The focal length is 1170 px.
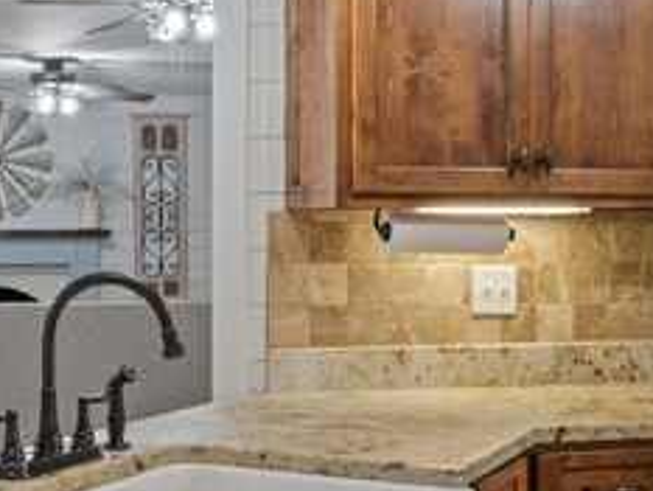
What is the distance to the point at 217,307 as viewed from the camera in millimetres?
2883

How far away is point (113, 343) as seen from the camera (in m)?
5.52

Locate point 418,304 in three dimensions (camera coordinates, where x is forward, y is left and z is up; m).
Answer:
(3.00, -0.22, -0.15)

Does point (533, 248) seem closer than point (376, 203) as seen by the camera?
No

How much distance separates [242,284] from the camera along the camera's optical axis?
2.86 m

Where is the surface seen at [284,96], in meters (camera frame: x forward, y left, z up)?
(2.84, 0.11, 0.36)

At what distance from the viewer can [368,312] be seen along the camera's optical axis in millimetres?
2946

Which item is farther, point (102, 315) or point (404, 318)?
point (102, 315)

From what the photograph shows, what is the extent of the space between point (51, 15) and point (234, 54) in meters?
3.32

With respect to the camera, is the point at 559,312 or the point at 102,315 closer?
the point at 559,312

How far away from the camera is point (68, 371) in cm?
540

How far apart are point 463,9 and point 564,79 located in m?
0.29

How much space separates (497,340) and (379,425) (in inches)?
29.5

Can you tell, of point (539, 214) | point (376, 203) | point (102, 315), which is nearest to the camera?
point (376, 203)

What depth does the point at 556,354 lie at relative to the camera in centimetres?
310

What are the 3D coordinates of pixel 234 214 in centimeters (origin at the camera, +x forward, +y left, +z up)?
(287, 23, 8)

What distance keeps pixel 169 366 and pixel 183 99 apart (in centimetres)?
375

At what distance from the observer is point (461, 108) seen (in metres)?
2.68

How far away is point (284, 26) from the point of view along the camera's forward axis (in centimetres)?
285

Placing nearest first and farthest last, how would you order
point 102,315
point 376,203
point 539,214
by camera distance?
point 376,203 → point 539,214 → point 102,315

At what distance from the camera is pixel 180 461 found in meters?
2.09

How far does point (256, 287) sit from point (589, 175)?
80cm

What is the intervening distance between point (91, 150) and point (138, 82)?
68 cm
